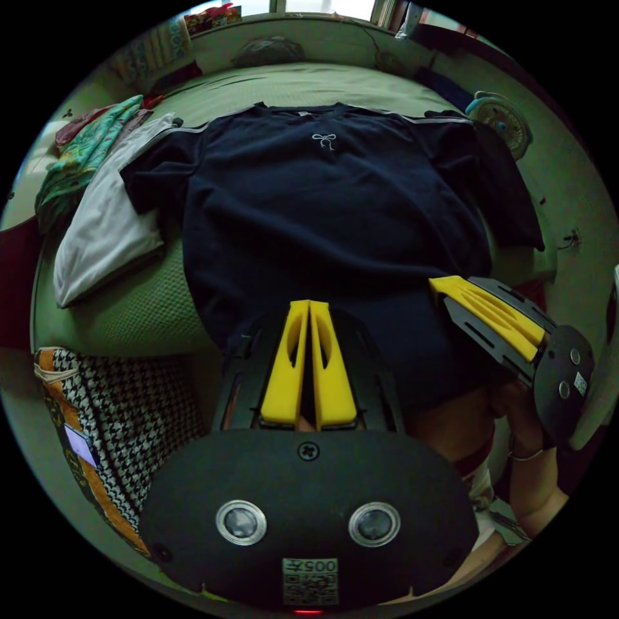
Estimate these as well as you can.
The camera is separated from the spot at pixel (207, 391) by 51.1 cm.
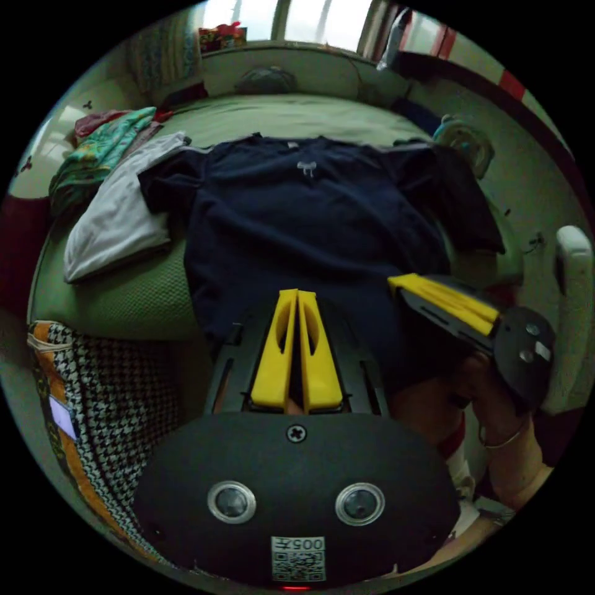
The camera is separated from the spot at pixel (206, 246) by 19.7 cm.
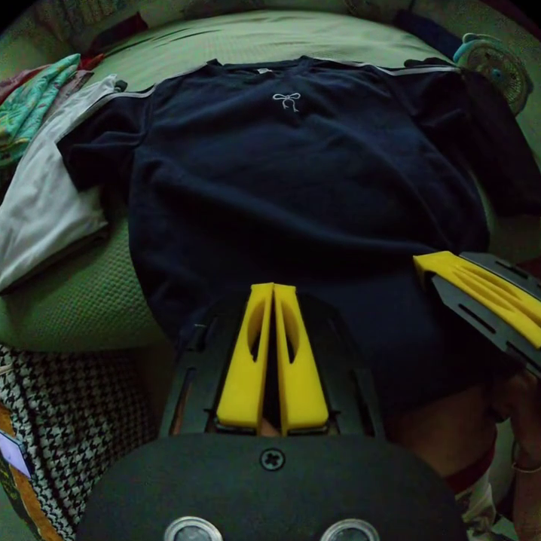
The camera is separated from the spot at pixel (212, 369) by 7.1 cm.
